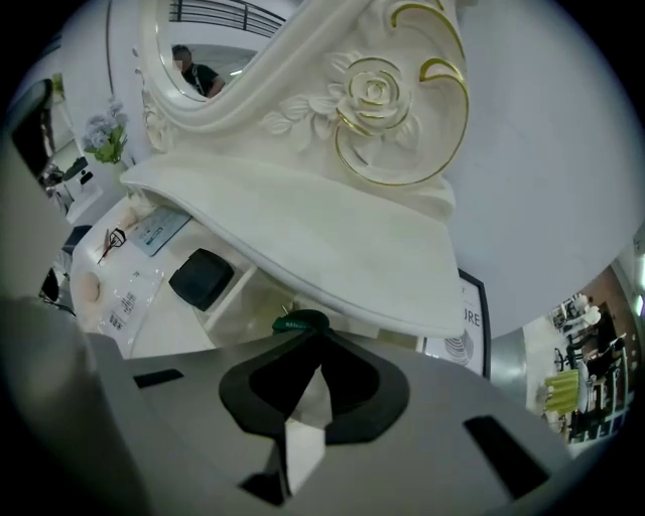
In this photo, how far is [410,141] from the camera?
4.35 inches

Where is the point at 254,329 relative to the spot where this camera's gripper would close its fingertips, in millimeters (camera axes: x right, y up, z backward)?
(-66, -26, -38)

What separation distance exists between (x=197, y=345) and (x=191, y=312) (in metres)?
0.040

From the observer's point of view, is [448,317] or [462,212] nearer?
[448,317]

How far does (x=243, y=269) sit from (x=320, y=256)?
136 mm

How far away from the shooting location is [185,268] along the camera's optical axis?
0.156 meters

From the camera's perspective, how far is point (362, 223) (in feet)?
0.433

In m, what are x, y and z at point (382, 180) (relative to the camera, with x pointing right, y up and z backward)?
(0.063, 0.079, -0.148)

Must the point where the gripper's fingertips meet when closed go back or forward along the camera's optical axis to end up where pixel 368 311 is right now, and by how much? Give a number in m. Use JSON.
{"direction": "back", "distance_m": 0.022}

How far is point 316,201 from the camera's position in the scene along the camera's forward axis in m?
0.145

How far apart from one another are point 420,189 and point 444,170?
0.103 ft

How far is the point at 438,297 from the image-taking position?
0.094 metres

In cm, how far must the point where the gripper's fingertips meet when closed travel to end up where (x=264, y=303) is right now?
7.8

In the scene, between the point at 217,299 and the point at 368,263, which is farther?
the point at 217,299

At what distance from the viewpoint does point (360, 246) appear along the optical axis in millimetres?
114

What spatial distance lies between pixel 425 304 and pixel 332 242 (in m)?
0.080

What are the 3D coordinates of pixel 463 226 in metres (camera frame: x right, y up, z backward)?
(0.208, 0.042, -0.178)

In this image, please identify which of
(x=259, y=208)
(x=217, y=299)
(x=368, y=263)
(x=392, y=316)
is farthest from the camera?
(x=217, y=299)

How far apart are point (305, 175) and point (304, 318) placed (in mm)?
163

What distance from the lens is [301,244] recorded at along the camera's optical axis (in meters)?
0.108

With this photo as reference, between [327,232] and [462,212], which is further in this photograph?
[462,212]

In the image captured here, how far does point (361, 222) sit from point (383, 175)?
6.4cm

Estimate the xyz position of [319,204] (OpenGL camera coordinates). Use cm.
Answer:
(-0.3, 4.9, -14.2)

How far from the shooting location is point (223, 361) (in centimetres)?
5.2

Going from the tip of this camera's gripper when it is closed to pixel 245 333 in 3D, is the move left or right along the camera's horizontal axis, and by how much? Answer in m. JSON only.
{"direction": "left", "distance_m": 0.074}

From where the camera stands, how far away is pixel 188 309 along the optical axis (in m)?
0.147

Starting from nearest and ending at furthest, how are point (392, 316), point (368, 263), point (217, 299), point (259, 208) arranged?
point (392, 316), point (368, 263), point (259, 208), point (217, 299)
